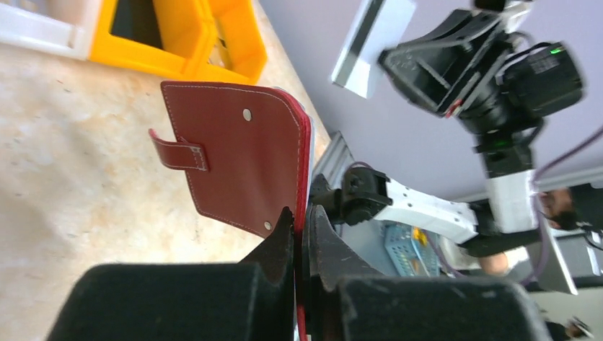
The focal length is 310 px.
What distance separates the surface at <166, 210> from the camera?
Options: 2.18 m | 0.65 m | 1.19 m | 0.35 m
0.35 m

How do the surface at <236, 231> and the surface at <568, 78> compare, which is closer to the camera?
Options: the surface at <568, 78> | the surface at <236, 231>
the surface at <568, 78>

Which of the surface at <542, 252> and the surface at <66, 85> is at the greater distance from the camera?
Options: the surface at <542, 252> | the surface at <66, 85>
the surface at <542, 252>

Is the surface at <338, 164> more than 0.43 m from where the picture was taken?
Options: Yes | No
Yes

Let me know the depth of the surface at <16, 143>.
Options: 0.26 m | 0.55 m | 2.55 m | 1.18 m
0.26 m

